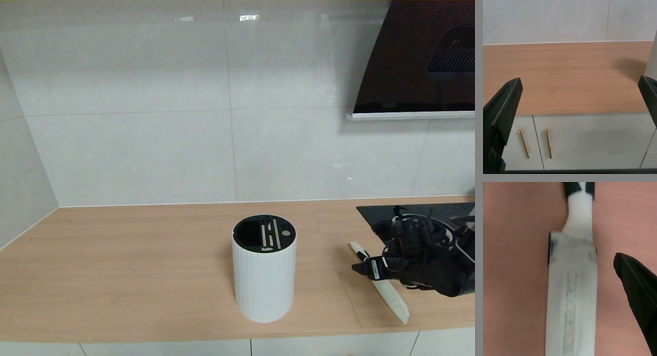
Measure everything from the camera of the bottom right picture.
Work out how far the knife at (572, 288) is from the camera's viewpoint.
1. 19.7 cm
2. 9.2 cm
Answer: 1
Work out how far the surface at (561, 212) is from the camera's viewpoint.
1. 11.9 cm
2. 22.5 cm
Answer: 2
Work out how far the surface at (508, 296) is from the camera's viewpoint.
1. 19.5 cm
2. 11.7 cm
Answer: 1
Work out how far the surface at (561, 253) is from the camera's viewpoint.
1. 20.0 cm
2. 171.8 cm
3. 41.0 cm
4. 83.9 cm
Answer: 1
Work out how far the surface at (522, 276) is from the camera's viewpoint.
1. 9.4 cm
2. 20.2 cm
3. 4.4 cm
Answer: 2
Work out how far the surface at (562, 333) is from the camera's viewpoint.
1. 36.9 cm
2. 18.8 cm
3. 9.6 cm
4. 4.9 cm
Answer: 2
